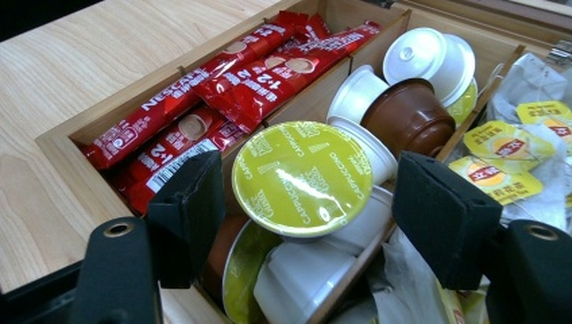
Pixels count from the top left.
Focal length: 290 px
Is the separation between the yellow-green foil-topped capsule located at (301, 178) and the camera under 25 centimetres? yes
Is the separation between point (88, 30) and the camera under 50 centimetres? yes
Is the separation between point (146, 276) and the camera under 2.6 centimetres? no
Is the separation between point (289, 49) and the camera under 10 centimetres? no
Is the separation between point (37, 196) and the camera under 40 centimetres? yes
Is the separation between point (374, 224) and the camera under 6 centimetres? no
